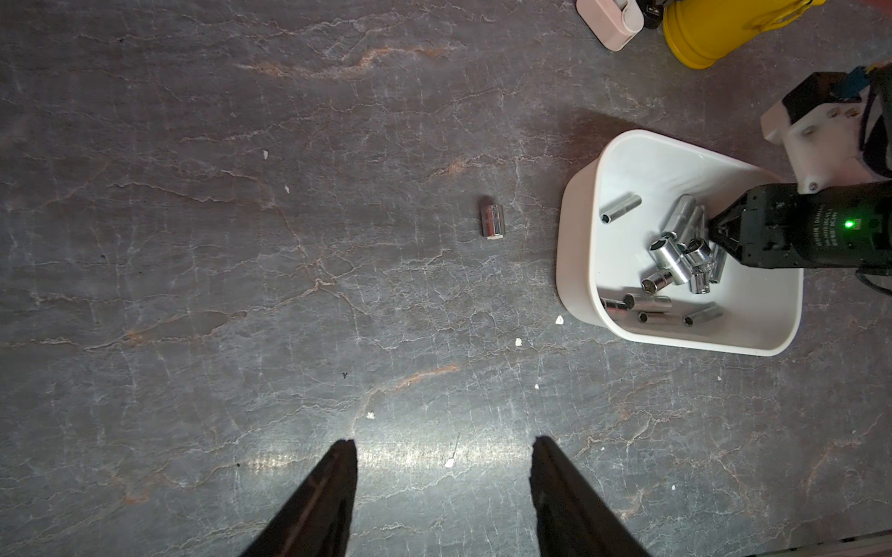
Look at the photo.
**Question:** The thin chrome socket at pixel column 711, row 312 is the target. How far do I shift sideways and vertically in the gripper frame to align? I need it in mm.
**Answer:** right 294 millimetres, then down 98 millimetres

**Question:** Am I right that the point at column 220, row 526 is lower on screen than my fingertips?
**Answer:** yes

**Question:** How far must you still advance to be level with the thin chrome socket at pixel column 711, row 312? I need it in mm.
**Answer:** 226 millimetres

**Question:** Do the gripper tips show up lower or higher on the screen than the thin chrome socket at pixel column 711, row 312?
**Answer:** lower

